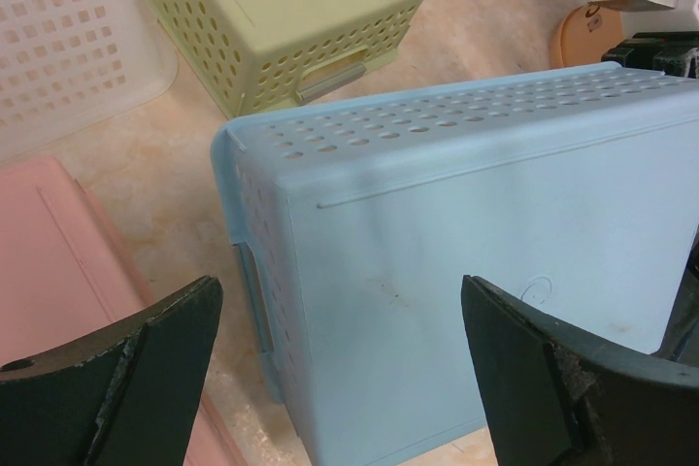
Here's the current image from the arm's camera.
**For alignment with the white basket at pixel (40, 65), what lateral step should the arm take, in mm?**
Left 190 mm

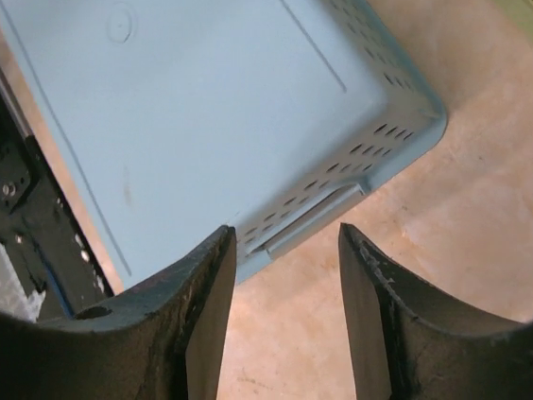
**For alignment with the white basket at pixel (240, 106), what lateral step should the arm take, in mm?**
Left 23 mm

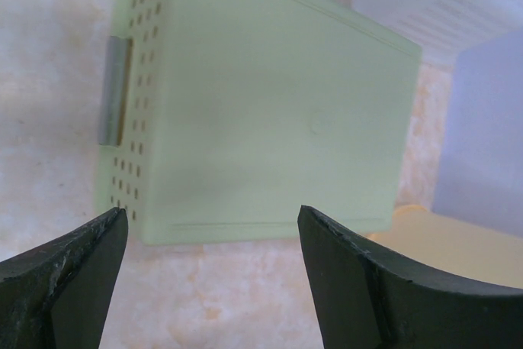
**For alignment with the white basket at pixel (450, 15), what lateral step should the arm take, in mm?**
Right 266 mm

